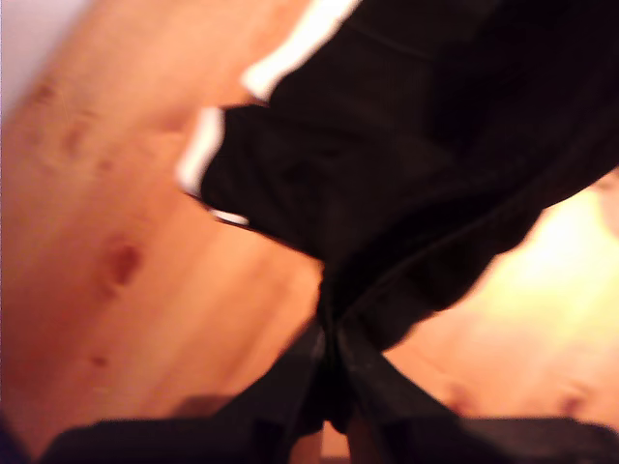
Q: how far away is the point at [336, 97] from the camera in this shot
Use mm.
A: 417 mm.
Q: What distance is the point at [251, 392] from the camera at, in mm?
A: 88 mm.
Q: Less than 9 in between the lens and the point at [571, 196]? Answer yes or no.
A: No.
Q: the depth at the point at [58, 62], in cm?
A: 48.7 cm.
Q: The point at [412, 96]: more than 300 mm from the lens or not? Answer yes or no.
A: Yes.
